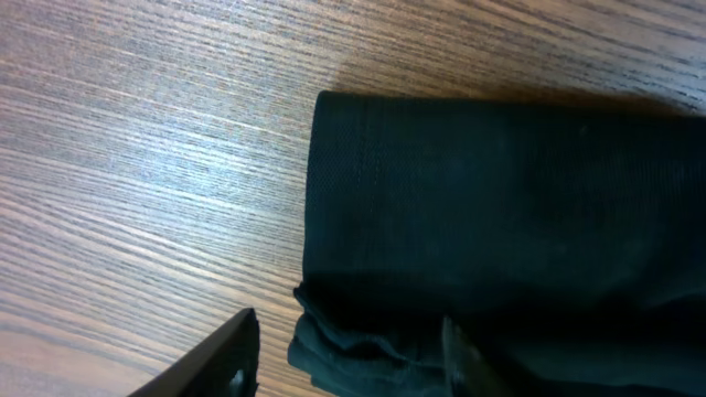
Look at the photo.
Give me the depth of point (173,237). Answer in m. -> About 0.158 m.
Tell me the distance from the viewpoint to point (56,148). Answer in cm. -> About 14.0 cm.
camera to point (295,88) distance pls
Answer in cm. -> About 11.8 cm.
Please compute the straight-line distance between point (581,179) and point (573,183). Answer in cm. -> About 0.3 cm.
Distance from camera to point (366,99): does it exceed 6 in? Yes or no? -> No.
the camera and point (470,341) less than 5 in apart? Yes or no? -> Yes.
